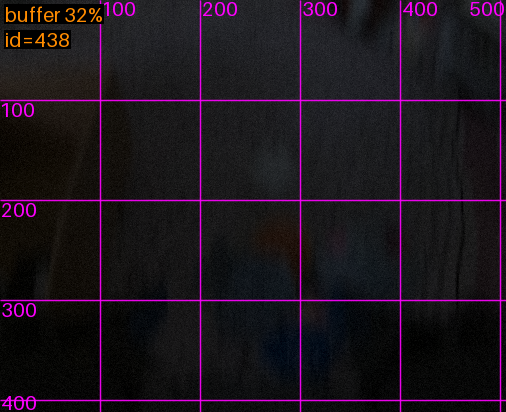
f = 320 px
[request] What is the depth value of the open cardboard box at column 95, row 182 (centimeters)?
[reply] 16.2 cm
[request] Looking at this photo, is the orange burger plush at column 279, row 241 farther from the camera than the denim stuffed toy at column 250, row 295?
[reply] yep
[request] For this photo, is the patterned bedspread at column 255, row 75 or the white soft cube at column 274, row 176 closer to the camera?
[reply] the white soft cube
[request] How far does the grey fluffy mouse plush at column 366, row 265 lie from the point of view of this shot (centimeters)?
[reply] 19.9 cm
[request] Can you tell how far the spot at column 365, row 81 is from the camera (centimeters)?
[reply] 43.6 cm
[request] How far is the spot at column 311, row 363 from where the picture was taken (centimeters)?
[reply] 19.1 cm
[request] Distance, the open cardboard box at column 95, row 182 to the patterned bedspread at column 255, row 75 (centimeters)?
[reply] 26.9 cm
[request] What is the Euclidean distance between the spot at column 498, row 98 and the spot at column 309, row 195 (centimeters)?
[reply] 96.3 cm
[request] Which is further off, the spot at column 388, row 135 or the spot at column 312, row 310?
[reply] the spot at column 388, row 135
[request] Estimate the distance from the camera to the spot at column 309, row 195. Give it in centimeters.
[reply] 28.6 cm
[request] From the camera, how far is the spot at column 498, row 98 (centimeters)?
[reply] 77.7 cm
